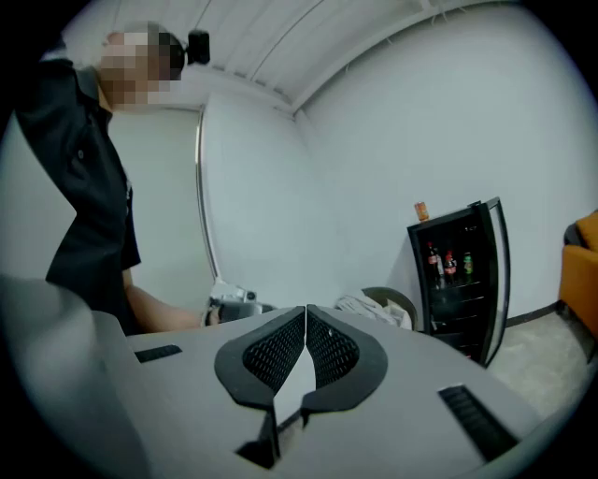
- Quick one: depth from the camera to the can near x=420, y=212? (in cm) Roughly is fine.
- 67 cm
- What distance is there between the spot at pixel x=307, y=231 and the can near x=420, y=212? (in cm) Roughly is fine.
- 75 cm
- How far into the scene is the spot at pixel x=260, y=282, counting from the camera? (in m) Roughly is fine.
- 0.71 m
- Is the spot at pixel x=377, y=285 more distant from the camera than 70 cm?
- Yes
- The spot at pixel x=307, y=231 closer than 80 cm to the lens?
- No
